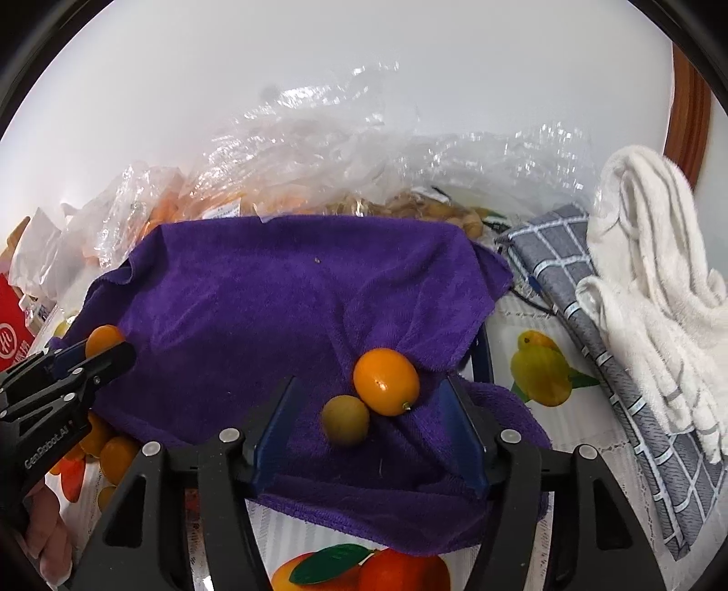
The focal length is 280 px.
If arms enter from the left and right edges of the photo and the nearer arm always does the grasp, should the left arm take the grey checked cloth at column 547, row 249? -> no
If only the left half of the picture were kept, would the part of the grey checked cloth at column 547, row 249 be cropped out? -> yes
If the right half of the photo were blacked out, could you still see the part of the purple towel at column 223, row 308? -> yes
